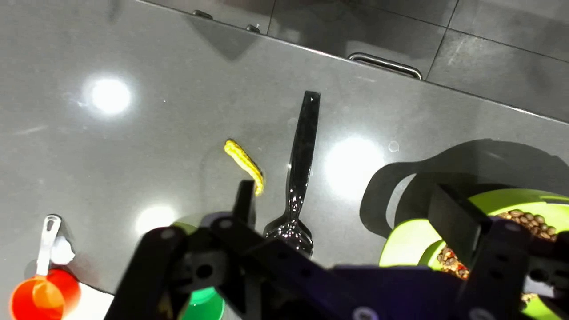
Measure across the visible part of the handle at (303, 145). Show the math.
Real span ~ 15.0 cm
Endpoints: (290, 220), (313, 92)
Span in pixels = sqrt((313 - 290)**2 + (220 - 92)**2) = 130 px
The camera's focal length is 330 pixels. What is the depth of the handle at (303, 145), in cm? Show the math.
Distance from the camera = focal length * real span / span in pixels = 330 * 15.0 / 130 = 38.1 cm
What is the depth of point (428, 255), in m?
0.327
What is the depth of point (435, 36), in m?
1.141
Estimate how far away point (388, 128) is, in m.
0.346
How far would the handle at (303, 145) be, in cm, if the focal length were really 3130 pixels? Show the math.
Distance from the camera = focal length * real span / span in pixels = 3130 * 15.0 / 130 = 361.2 cm
